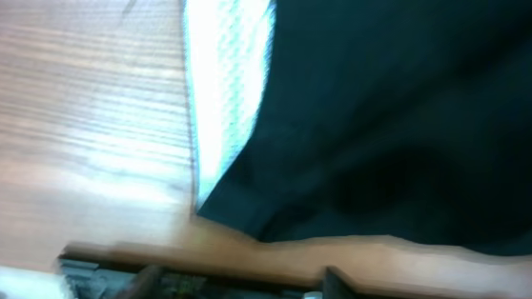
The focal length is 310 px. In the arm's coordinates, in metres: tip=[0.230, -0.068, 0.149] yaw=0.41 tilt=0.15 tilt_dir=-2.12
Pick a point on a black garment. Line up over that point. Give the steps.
Black garment: pixel (398, 147)
Spot straight below the gripper: (271, 106)
Offset right in the picture ≈ 0.100 m
Offset up in the picture ≈ -0.027 m
Picture right, in the arm's axes = (cos(yaw), sin(yaw)) = (cos(0.41), sin(0.41)) = (0.917, 0.399)
Picture up, in the arm's axes = (-sin(yaw), cos(yaw)) = (-0.399, 0.917)
Move = offset right × picture right + offset up × picture up = 0.100 × (0.917, 0.399) + (-0.027) × (-0.399, 0.917) = (0.102, 0.015) m
Target = tip + move = (0.230, -0.068) + (0.102, 0.015) = (0.332, -0.053) m
Length of the move = √(0.102² + 0.015²) = 0.103 m
Lined up before the move (within 0.02 m)? 0.103 ≥ 0.02, so no
